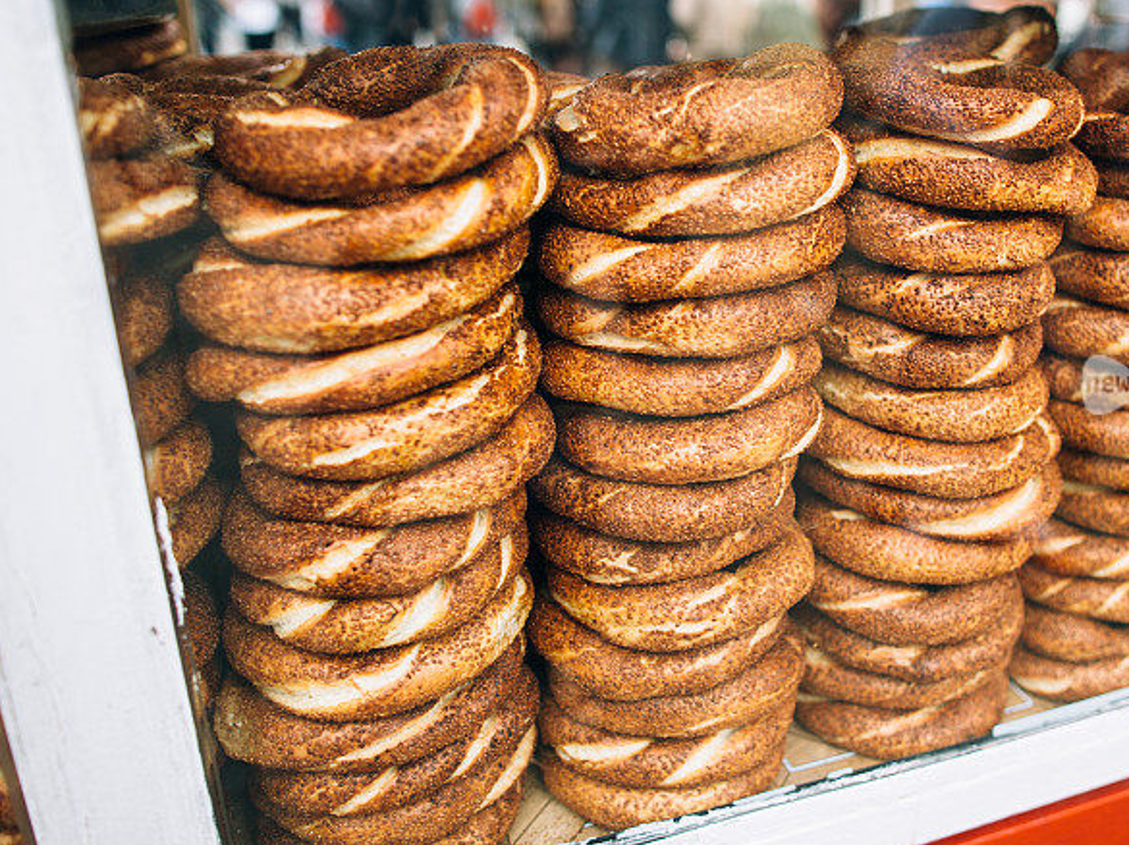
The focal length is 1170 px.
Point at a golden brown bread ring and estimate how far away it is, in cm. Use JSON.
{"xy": [388, 213], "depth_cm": 53.6}
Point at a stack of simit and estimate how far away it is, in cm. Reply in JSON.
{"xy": [377, 458], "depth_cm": 56.5}
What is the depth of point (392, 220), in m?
0.535
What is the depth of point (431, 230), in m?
0.542
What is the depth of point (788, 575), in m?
0.730
